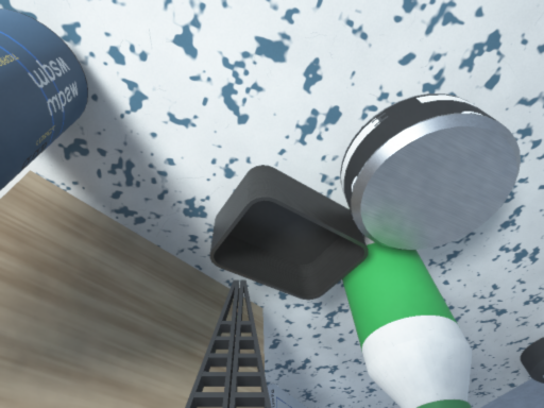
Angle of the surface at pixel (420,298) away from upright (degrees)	0
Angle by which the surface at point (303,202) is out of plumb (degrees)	0
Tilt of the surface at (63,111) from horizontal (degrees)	90
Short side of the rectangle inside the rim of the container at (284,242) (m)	0.057
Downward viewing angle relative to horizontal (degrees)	52
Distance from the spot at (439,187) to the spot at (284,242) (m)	0.105
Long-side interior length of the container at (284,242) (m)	0.079
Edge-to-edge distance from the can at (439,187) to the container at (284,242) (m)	0.004
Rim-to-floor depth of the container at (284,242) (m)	0.029
